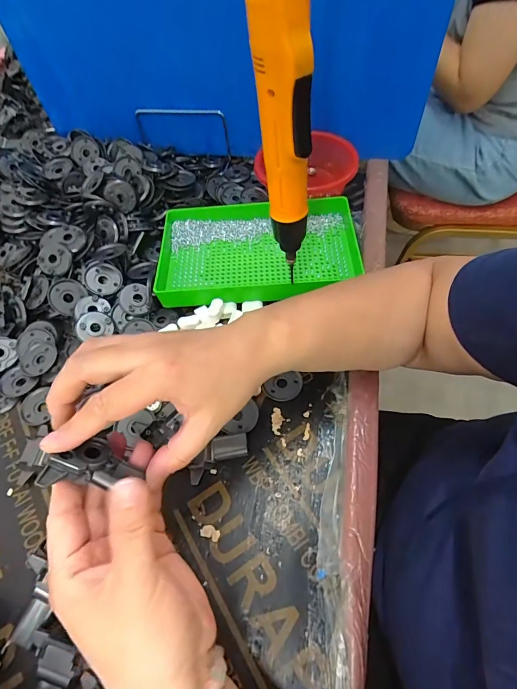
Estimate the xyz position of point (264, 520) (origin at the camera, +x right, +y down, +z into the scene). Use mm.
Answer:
(5, 156, 326)

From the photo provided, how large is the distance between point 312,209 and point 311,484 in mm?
352

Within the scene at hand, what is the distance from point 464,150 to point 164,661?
0.971 meters

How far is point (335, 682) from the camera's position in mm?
265

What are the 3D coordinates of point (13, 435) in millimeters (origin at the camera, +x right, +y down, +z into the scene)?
(-258, 95, 385)

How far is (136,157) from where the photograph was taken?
0.525m

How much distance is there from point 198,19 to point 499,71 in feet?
2.064

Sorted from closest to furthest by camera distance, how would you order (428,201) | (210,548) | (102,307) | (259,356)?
(259,356) → (210,548) → (102,307) → (428,201)

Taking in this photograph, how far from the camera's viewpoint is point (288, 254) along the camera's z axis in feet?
1.165

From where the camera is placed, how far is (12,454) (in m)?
0.374

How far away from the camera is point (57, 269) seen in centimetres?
44.8

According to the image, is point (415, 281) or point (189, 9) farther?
point (189, 9)

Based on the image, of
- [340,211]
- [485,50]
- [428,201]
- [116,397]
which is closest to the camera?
[116,397]

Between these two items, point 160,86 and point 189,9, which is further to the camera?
point 160,86

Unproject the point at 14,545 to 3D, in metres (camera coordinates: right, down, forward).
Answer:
(-0.219, 0.180, 0.329)

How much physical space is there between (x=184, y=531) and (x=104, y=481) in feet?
0.410

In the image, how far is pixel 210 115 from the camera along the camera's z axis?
561mm

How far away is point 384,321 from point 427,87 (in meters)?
0.499

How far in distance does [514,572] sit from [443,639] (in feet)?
0.351

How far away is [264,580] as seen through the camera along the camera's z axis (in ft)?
0.990

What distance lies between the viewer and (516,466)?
8.72 inches

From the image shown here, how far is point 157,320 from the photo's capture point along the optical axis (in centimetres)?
44.8
